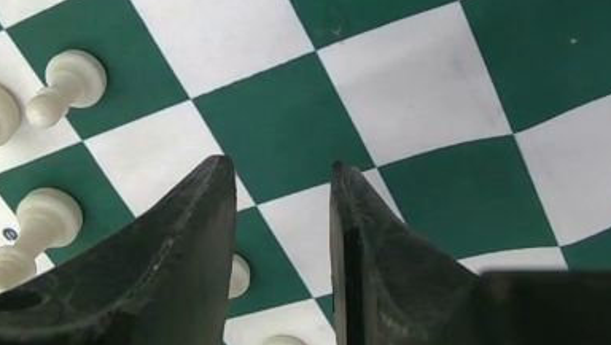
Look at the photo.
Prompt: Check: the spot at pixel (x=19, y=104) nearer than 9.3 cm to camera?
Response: no

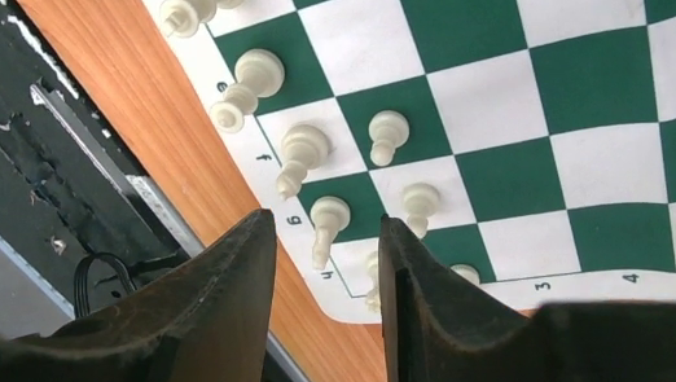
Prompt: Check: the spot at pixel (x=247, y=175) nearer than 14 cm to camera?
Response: no

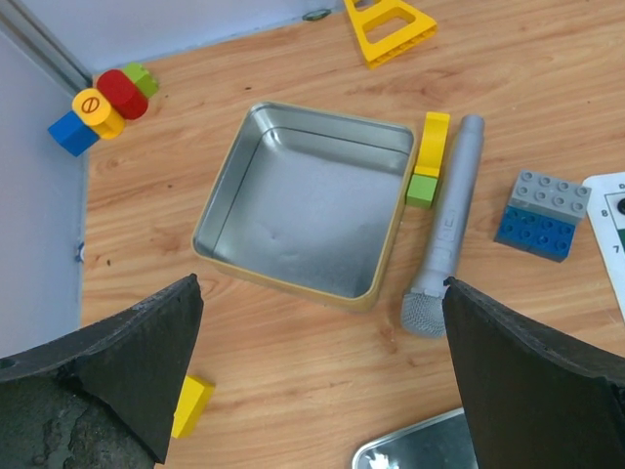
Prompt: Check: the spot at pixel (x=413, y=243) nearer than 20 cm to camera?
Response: no

